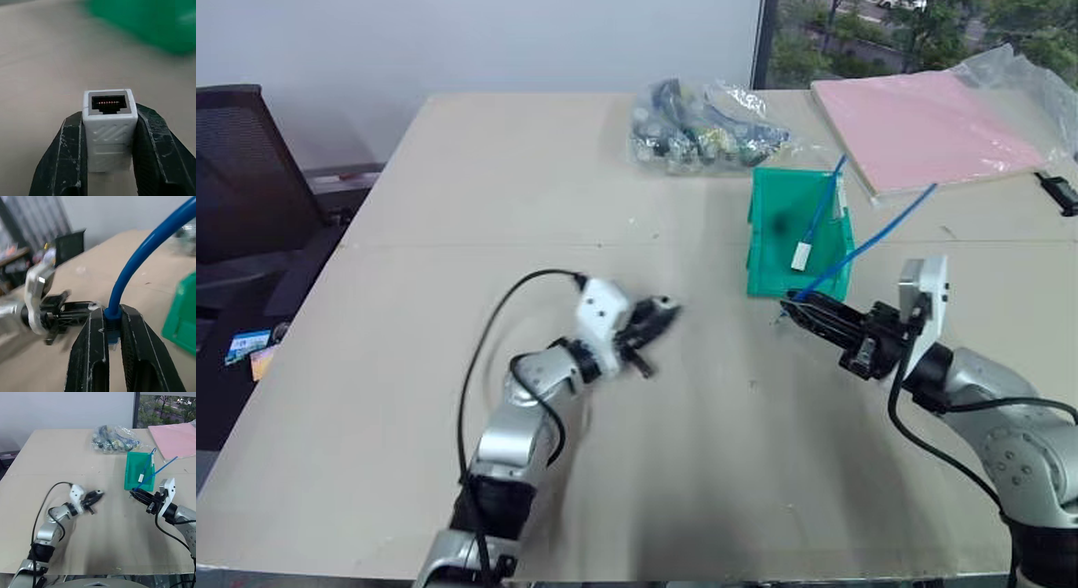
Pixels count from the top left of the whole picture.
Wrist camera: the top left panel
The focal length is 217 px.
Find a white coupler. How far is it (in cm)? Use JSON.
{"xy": [108, 136], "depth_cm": 8.2}
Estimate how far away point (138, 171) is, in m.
0.07
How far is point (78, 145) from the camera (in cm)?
6.7
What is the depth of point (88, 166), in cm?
9.1
